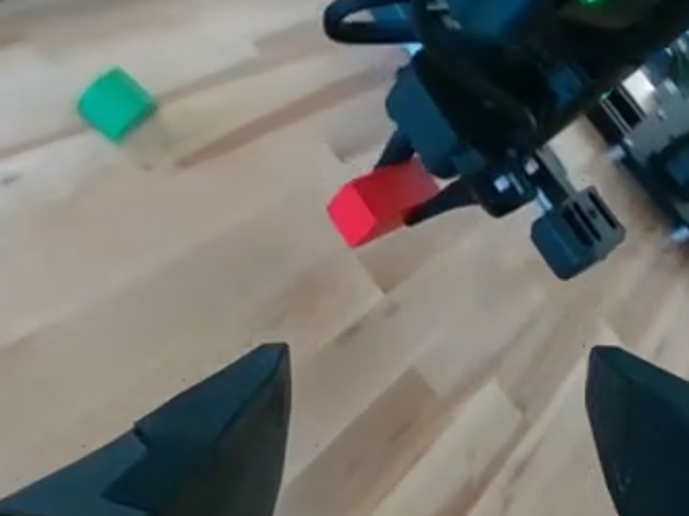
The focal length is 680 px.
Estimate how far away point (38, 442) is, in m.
0.299
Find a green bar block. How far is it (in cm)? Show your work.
Location: (119, 102)
Edge pixels: (94, 82), (136, 125)
Span in the image = sqrt((136 - 94)**2 + (125 - 82)**2) = 60 px
Physical span ~ 3.3 cm
Depth = focal length * physical span / span in the image = 680 * 3.3 / 60 = 37.4 cm
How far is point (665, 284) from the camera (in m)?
0.643
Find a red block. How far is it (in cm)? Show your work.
Location: (373, 202)
Edge pixels: (370, 174), (397, 228)
Span in the image = sqrt((397 - 370)**2 + (228 - 174)**2) = 60 px
Physical span ~ 3.2 cm
Depth = focal length * physical span / span in the image = 680 * 3.2 / 60 = 36.3 cm
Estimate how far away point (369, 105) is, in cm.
52.6
